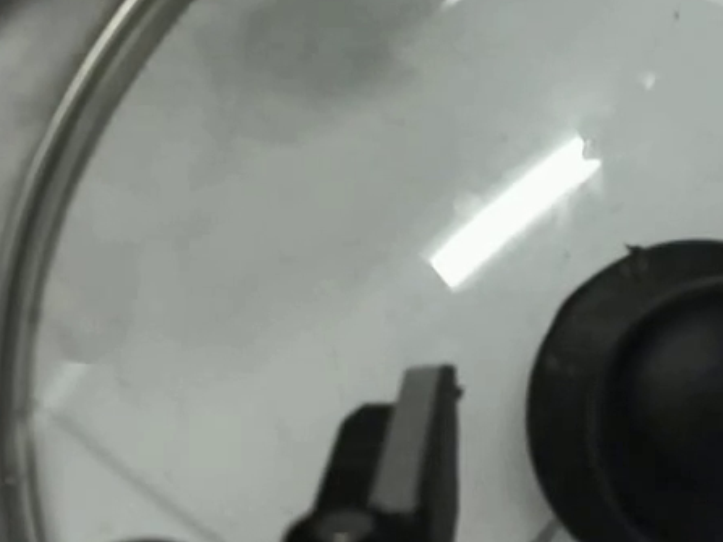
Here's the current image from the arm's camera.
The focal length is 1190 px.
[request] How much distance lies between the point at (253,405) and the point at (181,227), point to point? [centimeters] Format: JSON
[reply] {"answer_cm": 4}
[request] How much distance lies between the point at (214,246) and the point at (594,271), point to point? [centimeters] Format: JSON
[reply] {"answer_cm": 8}
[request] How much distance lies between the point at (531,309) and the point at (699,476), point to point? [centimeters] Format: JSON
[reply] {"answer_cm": 5}
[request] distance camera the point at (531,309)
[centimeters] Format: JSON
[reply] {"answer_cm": 24}
